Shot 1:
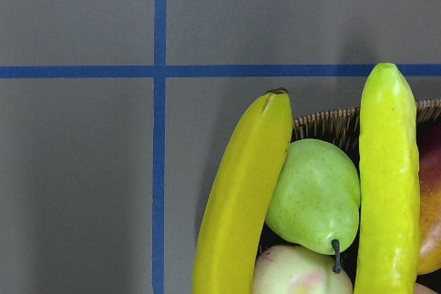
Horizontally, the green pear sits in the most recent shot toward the right.
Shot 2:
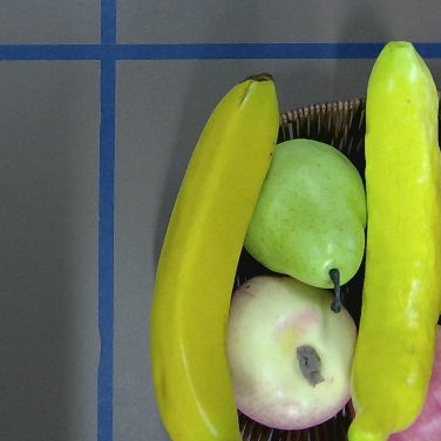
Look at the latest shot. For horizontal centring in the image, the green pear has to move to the left.
